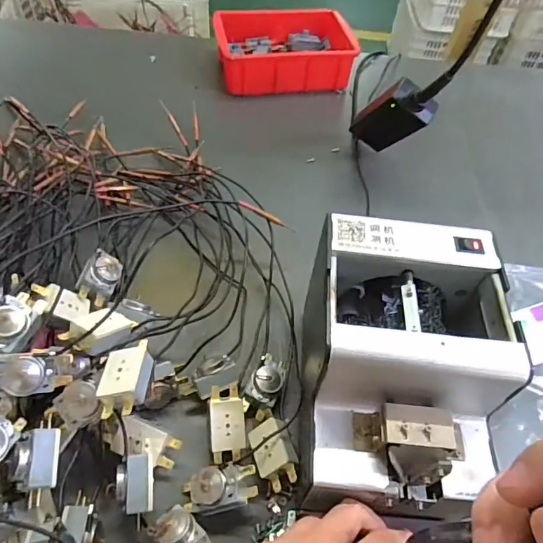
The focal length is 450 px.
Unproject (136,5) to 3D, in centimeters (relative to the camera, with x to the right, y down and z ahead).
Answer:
(-44.3, -87.1, 149.1)

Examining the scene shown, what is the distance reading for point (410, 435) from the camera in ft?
0.943

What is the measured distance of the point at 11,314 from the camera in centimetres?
32.9

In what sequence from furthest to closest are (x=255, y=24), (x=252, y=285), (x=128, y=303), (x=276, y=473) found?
1. (x=255, y=24)
2. (x=252, y=285)
3. (x=128, y=303)
4. (x=276, y=473)

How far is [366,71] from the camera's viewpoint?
2.398 ft

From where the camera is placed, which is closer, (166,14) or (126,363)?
(126,363)

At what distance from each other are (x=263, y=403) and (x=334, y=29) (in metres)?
0.618

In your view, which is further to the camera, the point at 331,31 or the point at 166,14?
the point at 166,14

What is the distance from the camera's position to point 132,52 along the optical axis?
0.718 metres

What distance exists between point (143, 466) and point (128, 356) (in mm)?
77

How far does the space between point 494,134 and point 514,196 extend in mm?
119

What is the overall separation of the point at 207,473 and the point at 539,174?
575mm

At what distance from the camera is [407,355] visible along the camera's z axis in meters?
0.279

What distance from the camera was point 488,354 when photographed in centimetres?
28.2

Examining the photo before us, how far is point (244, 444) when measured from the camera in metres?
0.360

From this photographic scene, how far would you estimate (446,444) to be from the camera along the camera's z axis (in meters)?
0.286

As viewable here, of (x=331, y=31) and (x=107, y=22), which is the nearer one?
(x=331, y=31)

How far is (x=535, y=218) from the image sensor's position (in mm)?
568

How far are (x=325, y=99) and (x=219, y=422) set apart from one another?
522mm

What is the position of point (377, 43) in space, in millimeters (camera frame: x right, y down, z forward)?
(494, -1065, 2126)

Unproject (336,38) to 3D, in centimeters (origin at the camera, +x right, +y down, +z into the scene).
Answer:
(10.5, -37.8, 73.7)

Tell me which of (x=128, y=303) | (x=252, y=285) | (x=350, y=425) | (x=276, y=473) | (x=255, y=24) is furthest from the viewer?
(x=255, y=24)

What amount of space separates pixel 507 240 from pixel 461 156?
15.2 cm
